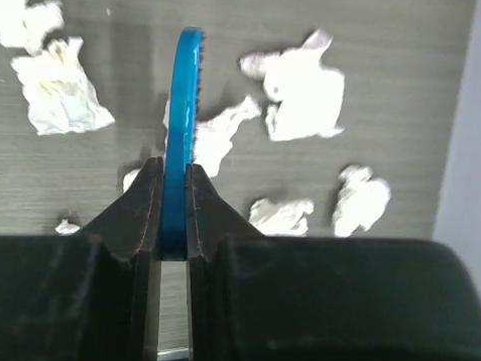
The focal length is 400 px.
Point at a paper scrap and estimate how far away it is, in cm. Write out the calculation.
Pixel: (61, 94)
Edges: (43, 50), (77, 133)
Apparent span = √((77 - 43)² + (133 - 50)²) = 90 px
Real span ≈ 6.5 cm
Depth = focal length × real span / apparent span = 400 × 6.5 / 90 = 28.9 cm
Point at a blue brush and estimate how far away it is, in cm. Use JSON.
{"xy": [184, 94], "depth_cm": 15.4}
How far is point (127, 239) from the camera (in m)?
0.077
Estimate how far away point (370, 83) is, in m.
0.373
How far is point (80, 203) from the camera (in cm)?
30.9
